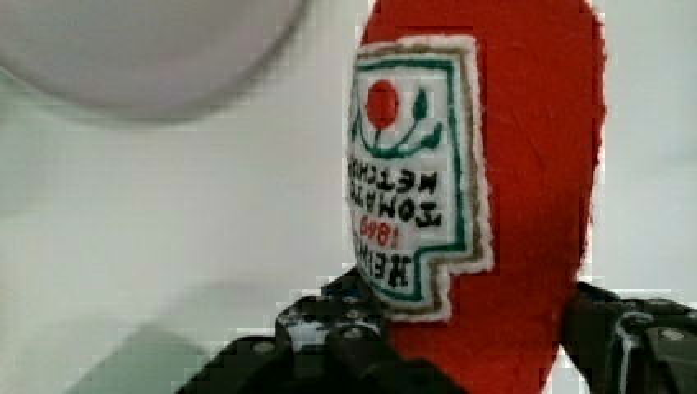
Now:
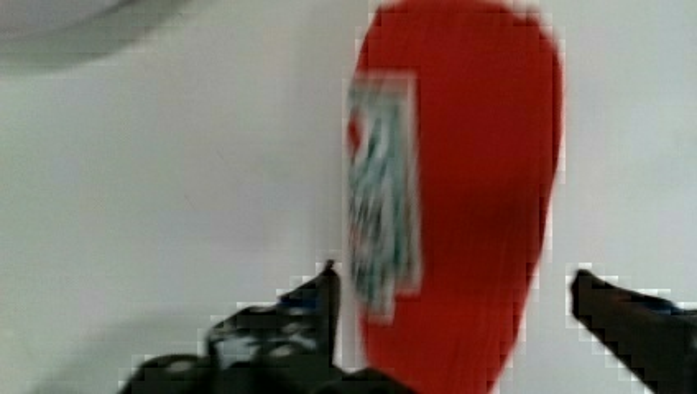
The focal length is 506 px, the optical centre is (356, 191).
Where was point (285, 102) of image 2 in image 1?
[319, 114]
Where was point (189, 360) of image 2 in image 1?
on the gripper
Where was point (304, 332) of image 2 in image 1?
on the gripper
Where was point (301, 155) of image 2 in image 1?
[328, 143]
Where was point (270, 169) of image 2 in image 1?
[311, 151]
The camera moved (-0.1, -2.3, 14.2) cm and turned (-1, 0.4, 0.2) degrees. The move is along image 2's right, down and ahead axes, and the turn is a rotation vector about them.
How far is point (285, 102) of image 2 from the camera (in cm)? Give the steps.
Same point in image 1: (319, 114)
Lens distortion: small
Corrected for the turn = (319, 114) rotated by (1, -0.4, -0.2) degrees = (315, 105)
Parallax in x = 315 - 285 = 30 px
Pixels from centre = 315 - 356 = -41 px
Depth = (focal length * move right - pixels from centre * move ahead) / parallax = (506 * (-0.1) - (-41) * 14.2) / 30 = (-50.6 - (-582.2)) / 30 = 531.6 / 30 = 17.7 cm
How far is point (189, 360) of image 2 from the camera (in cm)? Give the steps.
Same point in image 1: it moves with the camera, so can't triangulate
Depth by eye ~ 9.7 cm
